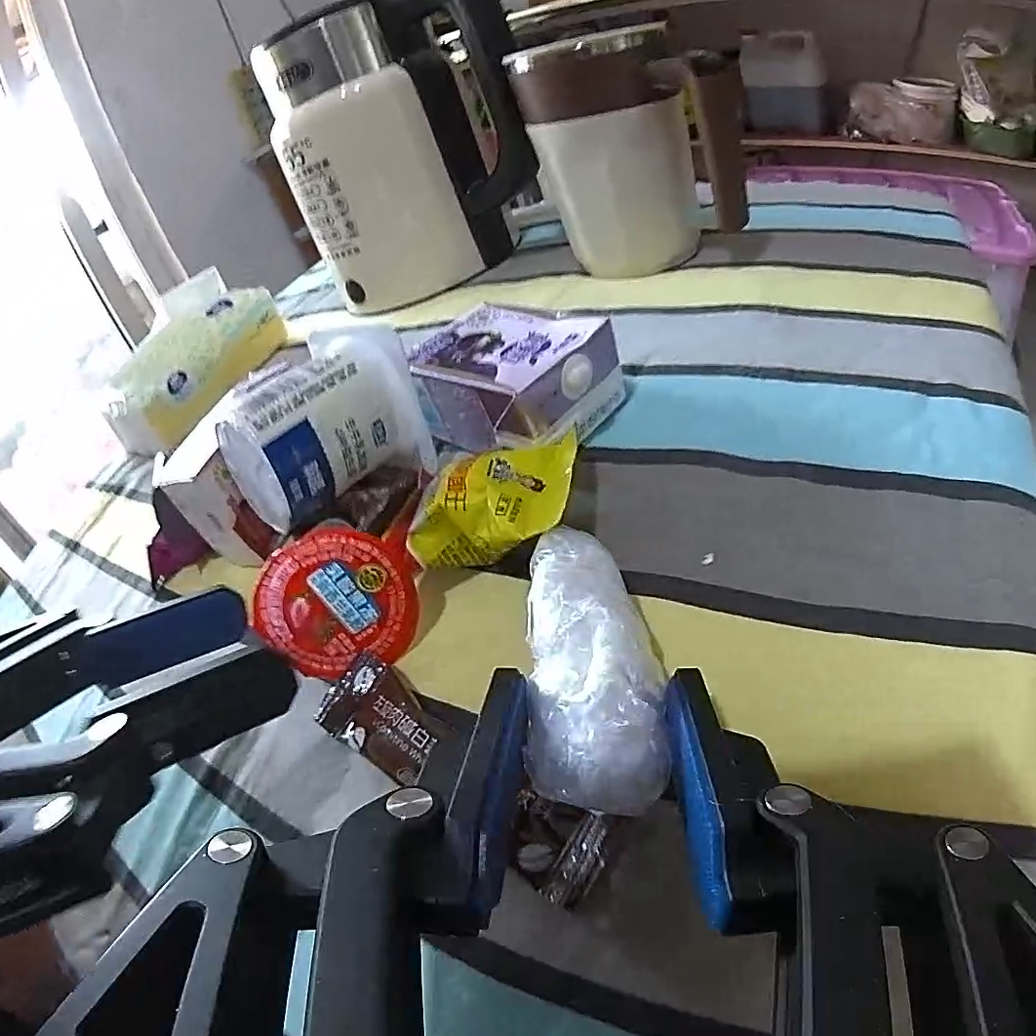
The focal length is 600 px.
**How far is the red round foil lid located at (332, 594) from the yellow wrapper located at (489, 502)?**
51 mm

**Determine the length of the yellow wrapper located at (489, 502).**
47 mm

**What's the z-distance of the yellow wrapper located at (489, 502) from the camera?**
167 mm

